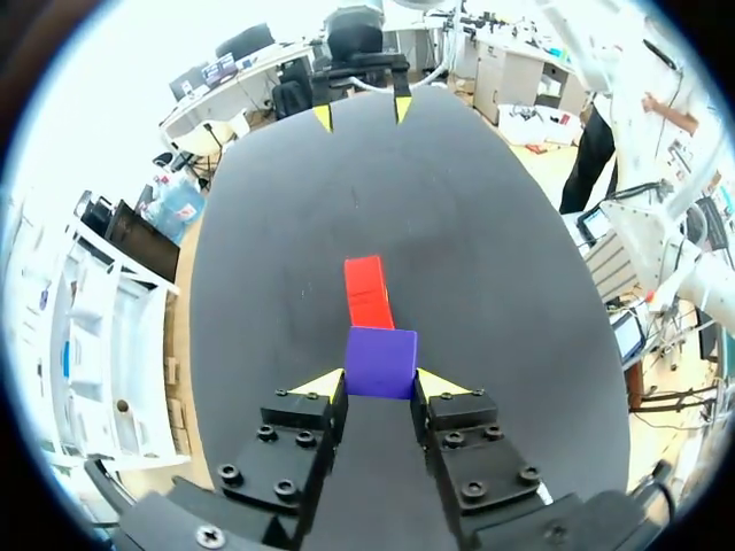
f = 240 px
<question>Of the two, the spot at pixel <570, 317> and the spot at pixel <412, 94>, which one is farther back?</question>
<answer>spot at pixel <412, 94></answer>
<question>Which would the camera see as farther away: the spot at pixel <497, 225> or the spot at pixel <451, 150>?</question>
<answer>spot at pixel <451, 150></answer>
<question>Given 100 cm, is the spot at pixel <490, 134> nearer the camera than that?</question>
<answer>Yes.</answer>
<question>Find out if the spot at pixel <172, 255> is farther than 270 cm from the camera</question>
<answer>No.</answer>
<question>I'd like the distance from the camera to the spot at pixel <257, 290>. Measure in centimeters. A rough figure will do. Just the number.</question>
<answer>34</answer>
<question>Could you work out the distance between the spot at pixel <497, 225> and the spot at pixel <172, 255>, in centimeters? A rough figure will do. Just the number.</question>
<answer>205</answer>
